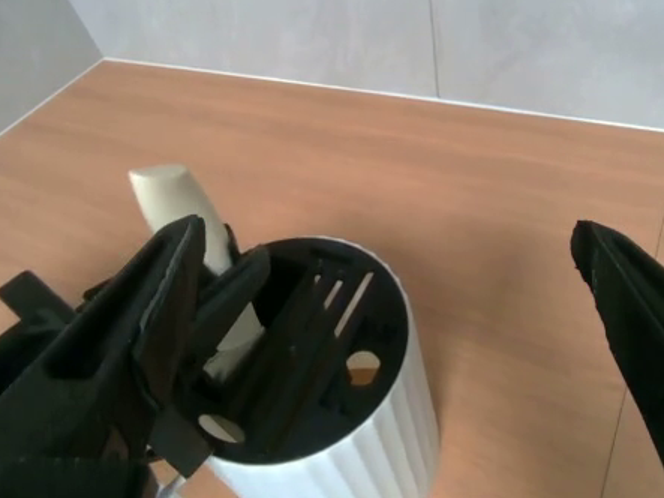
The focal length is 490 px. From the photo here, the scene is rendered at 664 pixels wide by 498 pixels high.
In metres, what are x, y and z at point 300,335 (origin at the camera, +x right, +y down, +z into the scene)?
(-0.018, 0.049, 0.279)

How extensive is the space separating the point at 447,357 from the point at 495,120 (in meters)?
0.373

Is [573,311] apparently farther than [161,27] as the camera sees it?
No

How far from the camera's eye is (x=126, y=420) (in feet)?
0.267

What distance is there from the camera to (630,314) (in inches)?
3.67

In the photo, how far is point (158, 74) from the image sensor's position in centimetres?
103.5

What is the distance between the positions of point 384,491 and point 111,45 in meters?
1.089

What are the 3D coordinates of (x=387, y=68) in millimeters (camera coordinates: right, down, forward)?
(85, -275, 740)

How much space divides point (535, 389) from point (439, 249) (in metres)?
0.184

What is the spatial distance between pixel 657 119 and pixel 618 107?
48 mm

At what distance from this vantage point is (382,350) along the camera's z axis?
261 mm

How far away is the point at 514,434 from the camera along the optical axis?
40.4cm

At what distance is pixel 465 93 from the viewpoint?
70.4 centimetres

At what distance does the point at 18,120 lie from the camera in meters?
1.004

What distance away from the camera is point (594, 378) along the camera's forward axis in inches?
16.39

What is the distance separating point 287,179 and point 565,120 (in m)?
0.389

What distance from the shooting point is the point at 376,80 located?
2.521 feet

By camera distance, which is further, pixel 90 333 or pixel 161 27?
pixel 161 27

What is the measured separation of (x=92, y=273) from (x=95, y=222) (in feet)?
0.377

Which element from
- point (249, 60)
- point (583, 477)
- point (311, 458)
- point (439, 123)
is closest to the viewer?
point (311, 458)

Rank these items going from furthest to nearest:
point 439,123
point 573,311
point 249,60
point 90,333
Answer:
1. point 249,60
2. point 439,123
3. point 573,311
4. point 90,333

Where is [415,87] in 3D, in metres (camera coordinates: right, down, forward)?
(0.128, -0.246, 0.740)

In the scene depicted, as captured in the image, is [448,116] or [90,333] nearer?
[90,333]
